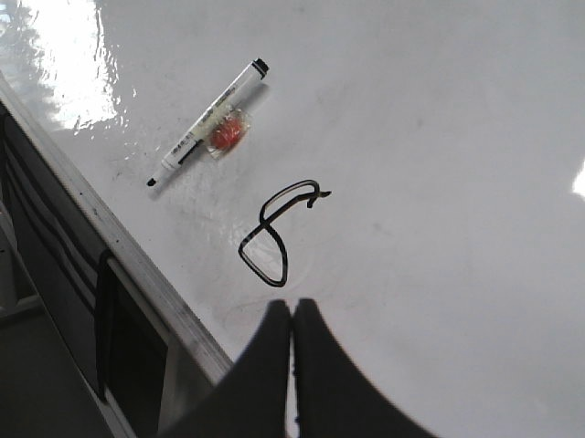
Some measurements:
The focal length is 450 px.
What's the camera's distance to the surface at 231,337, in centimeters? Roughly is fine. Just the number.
30

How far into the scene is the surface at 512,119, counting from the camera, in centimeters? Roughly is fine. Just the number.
28

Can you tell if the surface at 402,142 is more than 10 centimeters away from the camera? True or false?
True

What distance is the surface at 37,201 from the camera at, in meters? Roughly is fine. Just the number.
0.65

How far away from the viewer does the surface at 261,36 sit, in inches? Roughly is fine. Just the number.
16

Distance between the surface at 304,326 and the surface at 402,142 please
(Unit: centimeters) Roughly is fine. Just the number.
23

